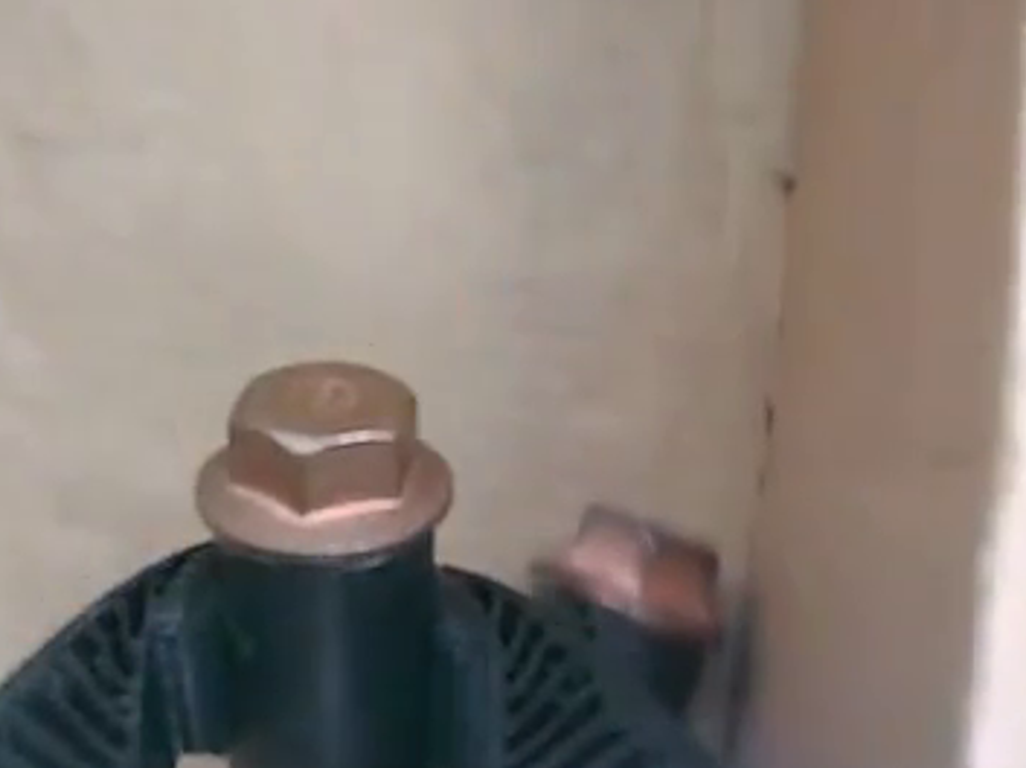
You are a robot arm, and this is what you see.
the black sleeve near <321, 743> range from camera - 11 cm
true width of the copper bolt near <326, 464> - 2 cm
